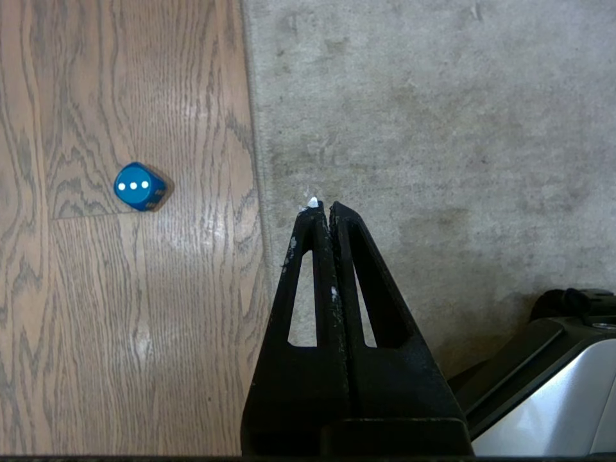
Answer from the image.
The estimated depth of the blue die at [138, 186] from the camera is 20.1 in.
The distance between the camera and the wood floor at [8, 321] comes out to 22.0 in.
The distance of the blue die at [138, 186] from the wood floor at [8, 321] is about 10.9 in.
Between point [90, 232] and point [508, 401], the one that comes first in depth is point [508, 401].
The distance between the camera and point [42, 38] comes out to 21.8 in.
